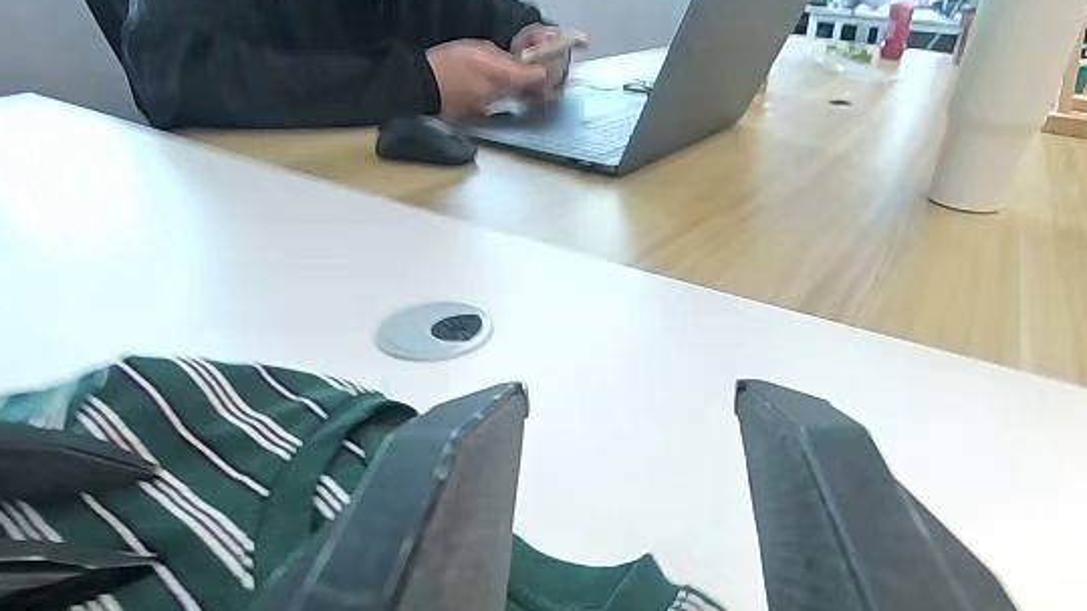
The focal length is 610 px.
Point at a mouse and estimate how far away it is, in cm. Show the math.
Position in the image: (420, 138)
Edges: (379, 135), (475, 144)
Span in the image = sqrt((475 - 379)**2 + (144 - 135)**2) = 96 px
Actual span ~ 9.1 cm
Depth = focal length * actual span / span in the image = 610 * 9.1 / 96 = 57.8 cm
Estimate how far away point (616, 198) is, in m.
0.55
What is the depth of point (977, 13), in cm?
46.1
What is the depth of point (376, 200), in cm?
50.9
